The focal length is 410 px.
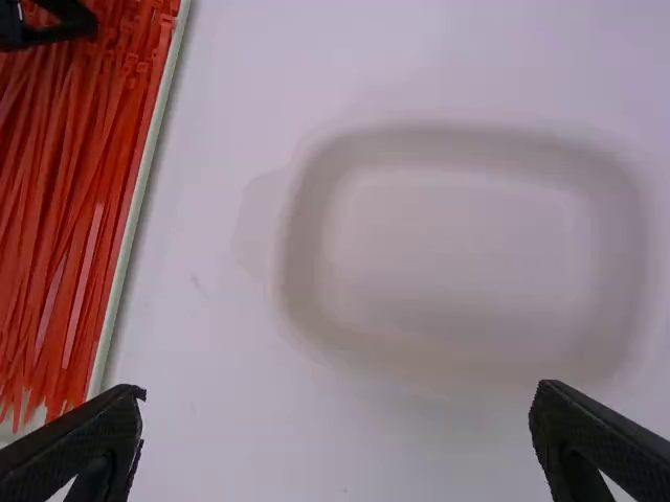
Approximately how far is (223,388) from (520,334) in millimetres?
186

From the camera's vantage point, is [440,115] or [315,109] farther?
[315,109]

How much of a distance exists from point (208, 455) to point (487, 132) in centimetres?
26.8

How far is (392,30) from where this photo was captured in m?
0.281

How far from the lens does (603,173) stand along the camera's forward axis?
0.721 ft

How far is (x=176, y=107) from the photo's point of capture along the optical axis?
0.309 meters

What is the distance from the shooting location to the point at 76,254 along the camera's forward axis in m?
0.294

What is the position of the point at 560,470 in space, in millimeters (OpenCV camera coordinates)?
(46, 44, 84)

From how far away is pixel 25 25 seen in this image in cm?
25.1

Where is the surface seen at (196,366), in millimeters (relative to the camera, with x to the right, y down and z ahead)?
(-93, 74, 272)

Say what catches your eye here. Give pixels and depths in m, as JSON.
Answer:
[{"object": "dish", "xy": [461, 251], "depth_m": 0.245}]

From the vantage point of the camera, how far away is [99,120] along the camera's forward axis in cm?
30.4

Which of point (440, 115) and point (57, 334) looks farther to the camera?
point (57, 334)

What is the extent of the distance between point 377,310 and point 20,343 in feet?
0.850

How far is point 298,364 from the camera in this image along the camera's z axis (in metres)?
0.258

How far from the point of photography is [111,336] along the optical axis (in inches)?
11.39

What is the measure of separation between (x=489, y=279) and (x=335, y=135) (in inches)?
5.36

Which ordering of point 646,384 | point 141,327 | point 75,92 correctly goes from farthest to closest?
point 75,92, point 141,327, point 646,384
